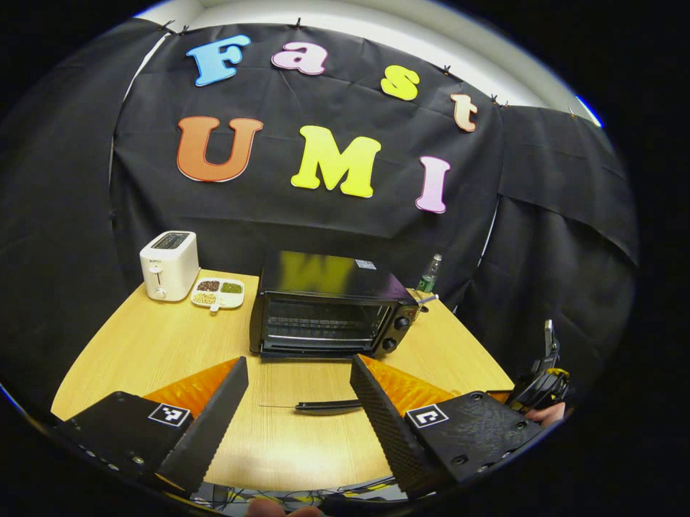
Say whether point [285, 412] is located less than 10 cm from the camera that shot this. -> no
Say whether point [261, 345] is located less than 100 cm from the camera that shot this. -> yes
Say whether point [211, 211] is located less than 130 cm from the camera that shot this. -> yes
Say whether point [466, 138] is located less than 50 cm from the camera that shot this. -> no
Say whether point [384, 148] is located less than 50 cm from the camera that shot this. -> no
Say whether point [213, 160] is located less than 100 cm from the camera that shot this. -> yes
